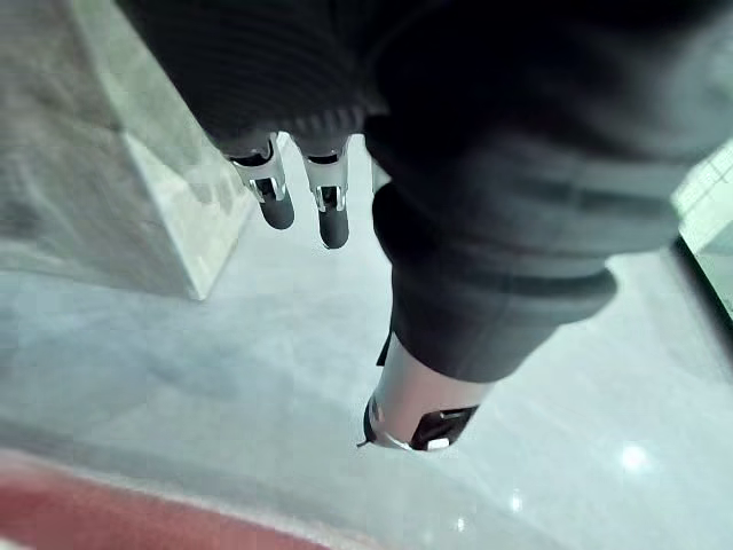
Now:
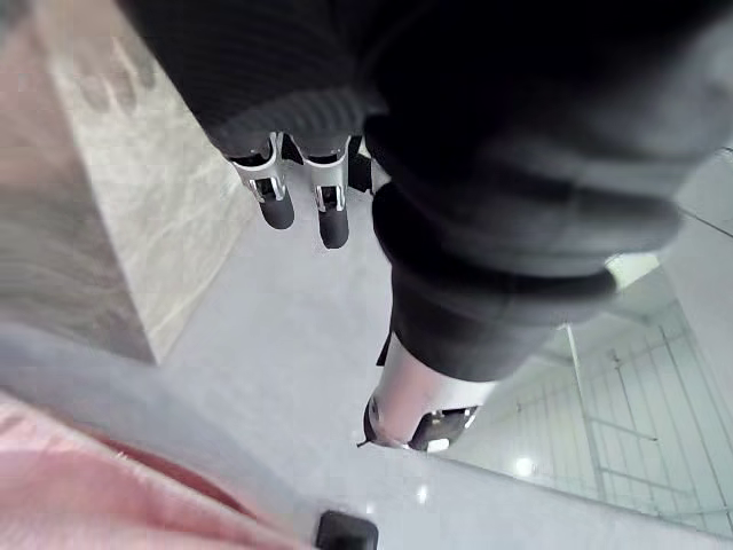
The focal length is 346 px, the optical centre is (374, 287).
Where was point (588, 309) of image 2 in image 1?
on the gripper
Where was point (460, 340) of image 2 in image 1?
on the gripper
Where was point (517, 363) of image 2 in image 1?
on the gripper
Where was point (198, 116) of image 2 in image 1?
on the gripper
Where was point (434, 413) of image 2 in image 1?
on the gripper
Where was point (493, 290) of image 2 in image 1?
on the gripper
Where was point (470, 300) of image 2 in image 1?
on the gripper
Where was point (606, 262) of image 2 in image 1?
on the gripper
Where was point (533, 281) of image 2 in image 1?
on the gripper
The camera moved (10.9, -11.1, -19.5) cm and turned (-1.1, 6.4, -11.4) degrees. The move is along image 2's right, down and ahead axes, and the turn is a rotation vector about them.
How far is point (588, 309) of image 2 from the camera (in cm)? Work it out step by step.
In image 1: it moves with the camera, so can't triangulate
Depth by eye ≈ 6.4 cm
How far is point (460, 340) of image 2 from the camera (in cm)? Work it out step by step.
In image 1: it moves with the camera, so can't triangulate
Depth by eye ≈ 7.2 cm
